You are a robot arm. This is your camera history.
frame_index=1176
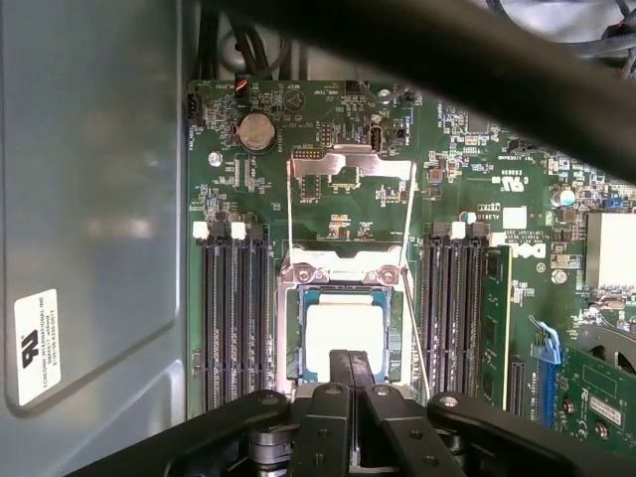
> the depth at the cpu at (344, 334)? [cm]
21.6
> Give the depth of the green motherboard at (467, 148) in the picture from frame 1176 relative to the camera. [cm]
21.8
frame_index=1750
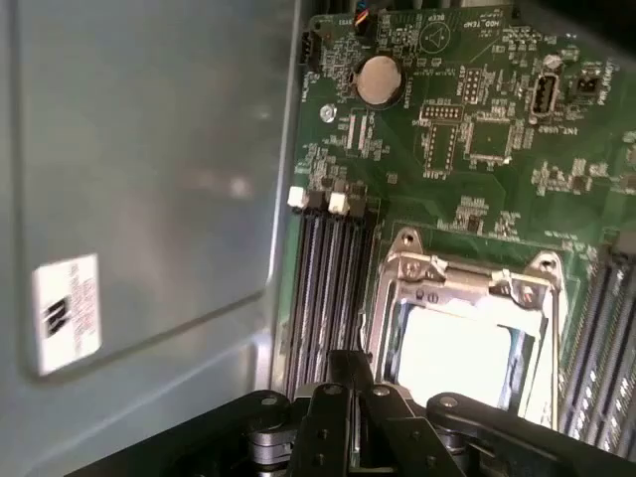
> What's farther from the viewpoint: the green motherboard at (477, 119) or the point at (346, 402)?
green motherboard at (477, 119)
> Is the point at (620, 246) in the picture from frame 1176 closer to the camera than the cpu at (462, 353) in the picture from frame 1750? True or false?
False.
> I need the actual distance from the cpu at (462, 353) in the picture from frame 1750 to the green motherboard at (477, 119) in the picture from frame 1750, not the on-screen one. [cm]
9.6
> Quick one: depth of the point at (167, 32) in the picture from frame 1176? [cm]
19.8
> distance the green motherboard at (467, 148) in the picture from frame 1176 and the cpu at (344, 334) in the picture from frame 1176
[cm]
12.4
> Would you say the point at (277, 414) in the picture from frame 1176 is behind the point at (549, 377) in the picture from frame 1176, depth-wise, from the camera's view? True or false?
False.
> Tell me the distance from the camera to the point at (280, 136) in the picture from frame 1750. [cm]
18.7
